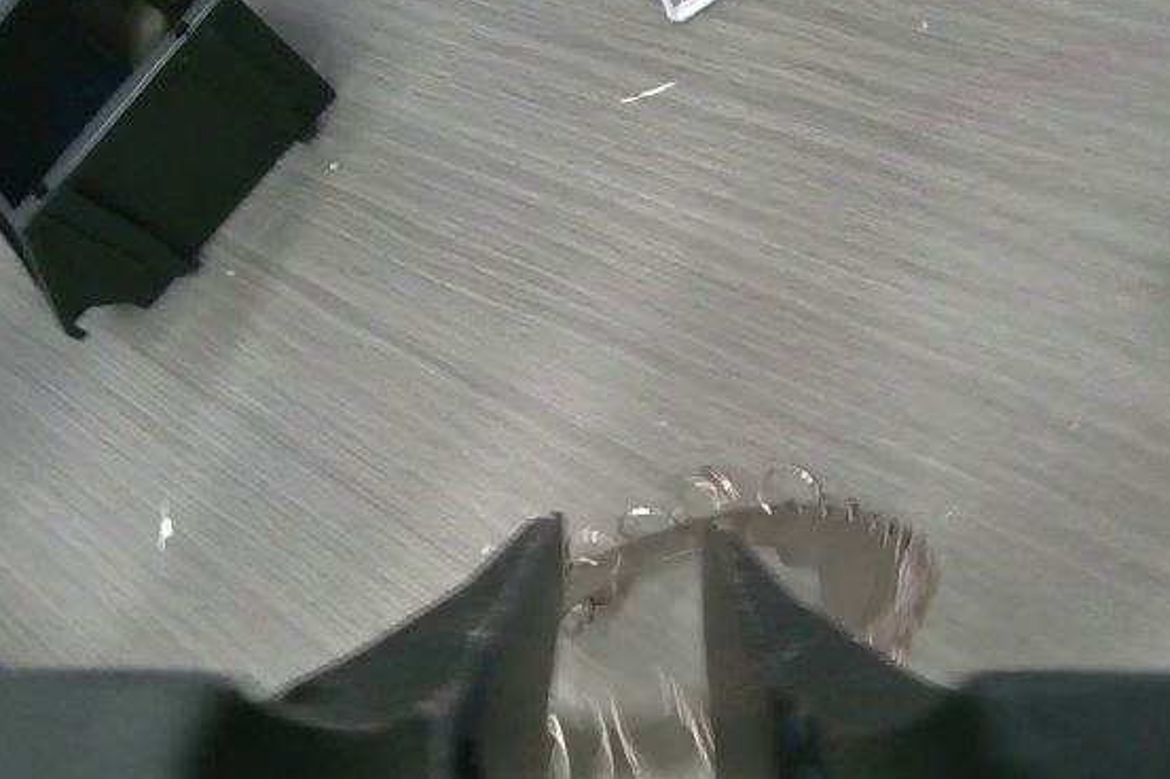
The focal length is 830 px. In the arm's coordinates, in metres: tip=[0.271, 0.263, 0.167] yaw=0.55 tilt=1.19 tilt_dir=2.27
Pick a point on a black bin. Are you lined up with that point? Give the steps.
Black bin: pixel (130, 98)
Going straight down, the gripper lands at: (778, 618)
Error right in the image ≈ -0.241 m
Error up in the image ≈ 0.204 m
Image right, in the arm's axes = (cos(yaw), sin(yaw)) = (cos(0.55), sin(0.55)) = (0.853, 0.523)
Image up, in the arm's axes = (-sin(yaw), cos(yaw)) = (-0.523, 0.853)
Move = error right · image right + error up · image up = -0.241 · (0.853, 0.523) + 0.204 · (-0.523, 0.853) = (-0.312, 0.048) m
Goal = tip + move = (0.271, 0.263) + (-0.312, 0.048) = (-0.041, 0.311) m
Length of the move = √((-0.312)² + 0.048²) = 0.316 m
Lined up (within 0.02 m)? 0.316 ≥ 0.02, so no
